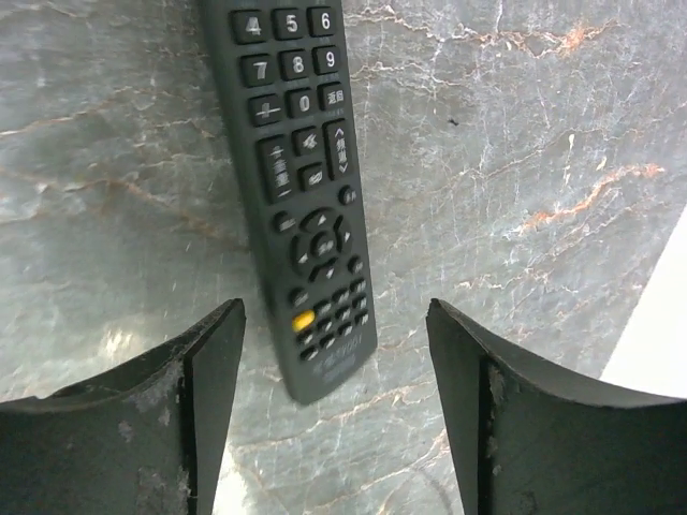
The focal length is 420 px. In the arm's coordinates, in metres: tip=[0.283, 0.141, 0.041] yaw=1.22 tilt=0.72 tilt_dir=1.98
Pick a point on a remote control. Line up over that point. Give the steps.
Remote control: at (277, 50)
Going straight down, the gripper lands at: (314, 292)
Offset right in the image ≈ -0.008 m
Offset up in the image ≈ 0.083 m
Image right, in the arm's axes = (cos(yaw), sin(yaw)) = (cos(1.22), sin(1.22)) = (0.344, 0.939)
Image up, in the arm's axes = (-sin(yaw), cos(yaw)) = (-0.939, 0.344)
Move = offset right · image right + offset up · image up = -0.008 · (0.344, 0.939) + 0.083 · (-0.939, 0.344) = (-0.081, 0.021) m
Goal = tip + move = (0.283, 0.141) + (-0.081, 0.021) = (0.202, 0.162) m
Length of the move = √((-0.081)² + 0.021²) = 0.084 m
Lined up to begin with (within 0.02 m)? 0.084 ≥ 0.02, so no
